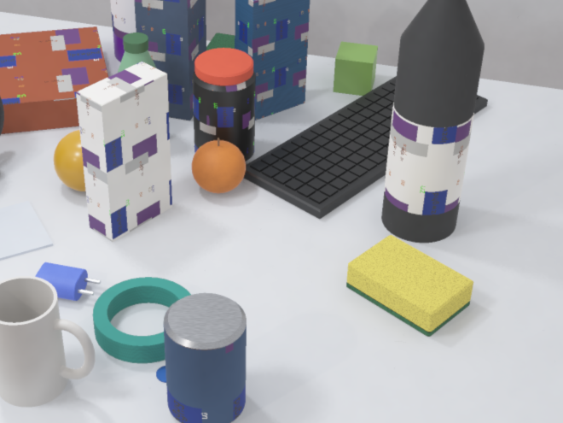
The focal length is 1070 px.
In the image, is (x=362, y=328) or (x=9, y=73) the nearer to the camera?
(x=362, y=328)

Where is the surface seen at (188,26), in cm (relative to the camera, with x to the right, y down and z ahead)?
(-11.7, -23.1, 133.9)

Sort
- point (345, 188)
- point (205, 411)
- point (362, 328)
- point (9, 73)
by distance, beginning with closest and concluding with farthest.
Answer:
point (205, 411) < point (362, 328) < point (345, 188) < point (9, 73)

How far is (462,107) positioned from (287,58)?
34.5 cm

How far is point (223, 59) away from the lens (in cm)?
128.7

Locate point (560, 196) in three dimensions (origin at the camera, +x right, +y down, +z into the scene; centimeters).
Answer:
(34.1, -1.9, 130.7)

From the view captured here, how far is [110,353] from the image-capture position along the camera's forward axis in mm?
1060

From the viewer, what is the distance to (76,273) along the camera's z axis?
1.123 meters

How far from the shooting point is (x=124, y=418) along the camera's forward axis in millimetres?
997

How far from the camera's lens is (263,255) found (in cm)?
119.8

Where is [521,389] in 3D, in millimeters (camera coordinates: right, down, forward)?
(234, 173, 1042)

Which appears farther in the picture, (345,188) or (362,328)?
(345,188)

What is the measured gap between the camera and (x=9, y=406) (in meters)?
1.004

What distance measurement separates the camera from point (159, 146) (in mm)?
1199

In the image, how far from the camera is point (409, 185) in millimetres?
1183

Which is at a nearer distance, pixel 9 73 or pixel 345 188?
pixel 345 188

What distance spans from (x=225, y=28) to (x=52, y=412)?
2.901 feet

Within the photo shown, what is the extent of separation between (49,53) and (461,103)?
62.2 centimetres

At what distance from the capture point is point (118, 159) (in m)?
1.157

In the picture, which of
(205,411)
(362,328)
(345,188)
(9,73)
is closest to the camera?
(205,411)

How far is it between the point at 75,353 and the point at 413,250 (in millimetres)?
374

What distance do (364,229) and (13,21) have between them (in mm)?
714

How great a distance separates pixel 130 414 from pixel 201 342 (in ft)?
0.431
